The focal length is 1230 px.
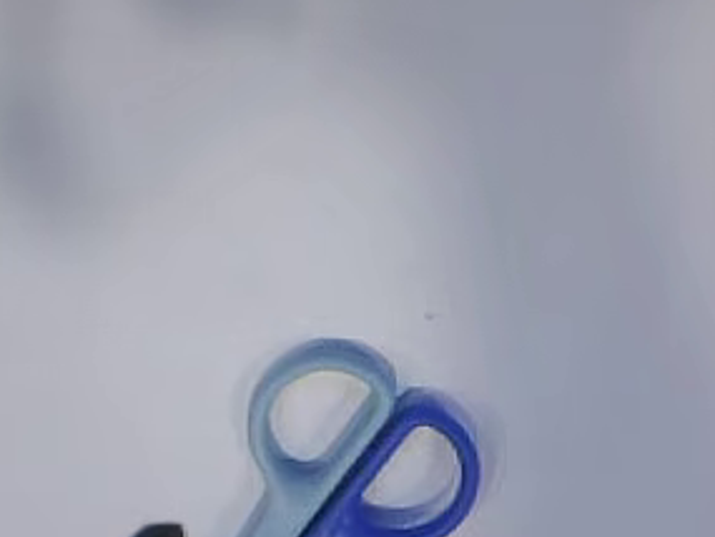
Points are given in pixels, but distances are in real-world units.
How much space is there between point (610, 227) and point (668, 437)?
52mm

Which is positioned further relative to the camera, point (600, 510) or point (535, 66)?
point (600, 510)

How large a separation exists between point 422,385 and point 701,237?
0.226 feet

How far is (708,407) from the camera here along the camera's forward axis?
0.889 feet

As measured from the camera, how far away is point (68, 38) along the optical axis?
25.0 centimetres

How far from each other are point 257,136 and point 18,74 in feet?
0.155

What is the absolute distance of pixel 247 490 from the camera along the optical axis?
275 millimetres

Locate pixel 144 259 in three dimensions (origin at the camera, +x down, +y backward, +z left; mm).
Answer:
(-2, -261, 44)

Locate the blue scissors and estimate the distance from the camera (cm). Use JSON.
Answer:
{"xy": [332, 480], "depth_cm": 26.8}

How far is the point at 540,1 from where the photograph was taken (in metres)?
0.248

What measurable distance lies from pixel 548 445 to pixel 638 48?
0.293 ft

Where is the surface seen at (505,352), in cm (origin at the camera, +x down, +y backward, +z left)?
(1.8, -26.7, -3.2)

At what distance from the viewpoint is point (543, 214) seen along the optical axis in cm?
26.0

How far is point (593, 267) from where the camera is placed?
0.263 meters

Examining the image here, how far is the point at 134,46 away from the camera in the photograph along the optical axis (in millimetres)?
250

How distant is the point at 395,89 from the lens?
0.829ft

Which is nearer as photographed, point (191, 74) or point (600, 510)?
point (191, 74)
